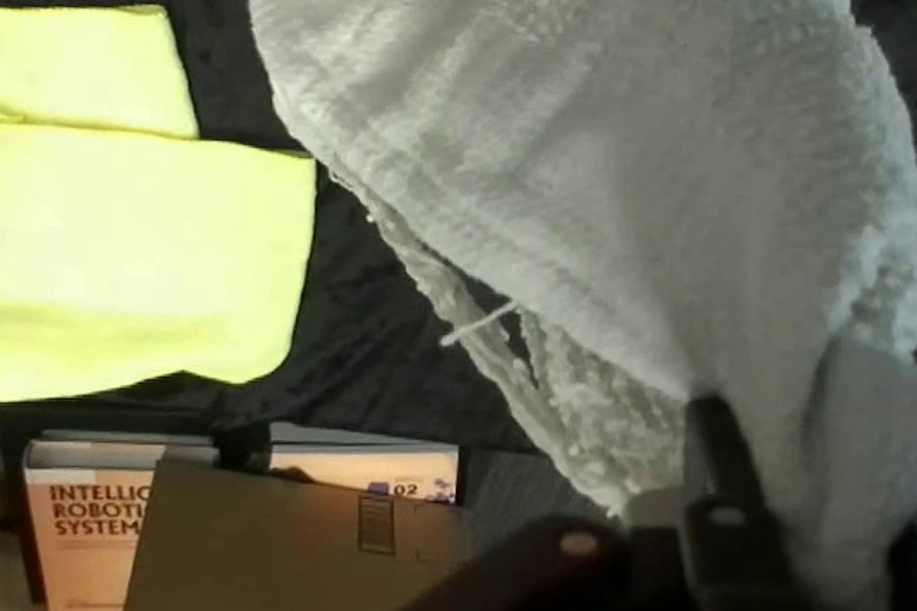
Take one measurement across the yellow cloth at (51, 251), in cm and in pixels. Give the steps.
Real size ~ 18.6 cm
Opposite edges: (51, 10), (51, 396)
Size in pixels = 396 - 10 = 386 px
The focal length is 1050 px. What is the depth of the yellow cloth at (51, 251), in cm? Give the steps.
Depth = focal length * real size / size in pixels = 1050 * 18.6 / 386 = 50.6 cm
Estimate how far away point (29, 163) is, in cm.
48.2
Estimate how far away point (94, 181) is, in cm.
49.5
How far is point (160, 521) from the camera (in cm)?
102.5
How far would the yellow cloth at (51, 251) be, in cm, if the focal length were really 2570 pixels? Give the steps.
Depth = focal length * real size / size in pixels = 2570 * 18.6 / 386 = 123.8 cm
